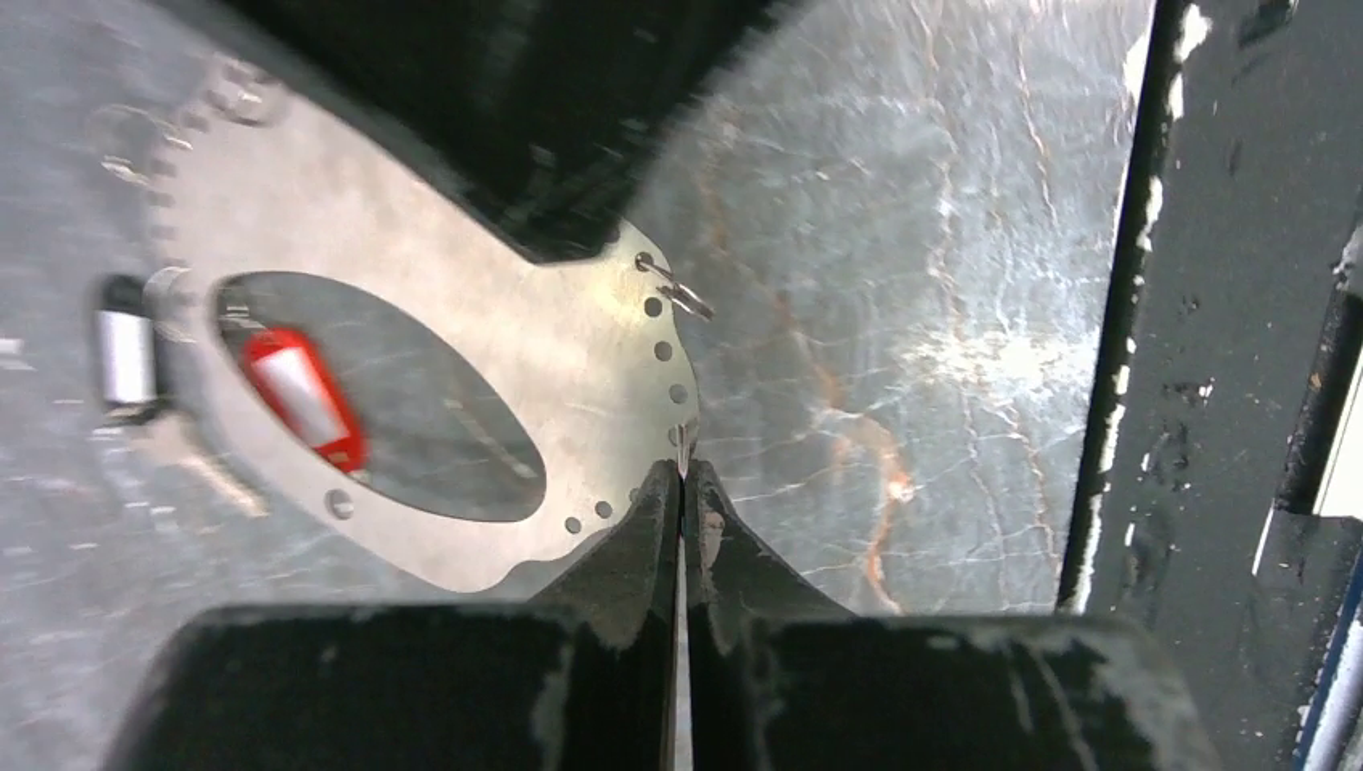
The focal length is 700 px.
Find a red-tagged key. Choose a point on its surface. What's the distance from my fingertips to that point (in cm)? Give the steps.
Where the fingertips would meet: pixel (683, 474), depth ≈ 14.9 cm
Red-tagged key: pixel (298, 395), depth ≈ 21.0 cm
Ahead = object depth − fingertip depth = 21.0 − 14.9 = 6.1 cm
Right of the fingertips ≈ -11.8 cm
Down from the fingertips ≈ -1.6 cm
Total distance = √(ahead² + right² + down²) = √(6.1² + (-11.8)² + (-1.6)²) = 13.4 cm
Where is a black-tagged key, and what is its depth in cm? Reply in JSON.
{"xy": [122, 352], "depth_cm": 21.5}
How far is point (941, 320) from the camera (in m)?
0.17
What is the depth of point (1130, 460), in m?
0.17
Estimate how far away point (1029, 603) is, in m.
0.19
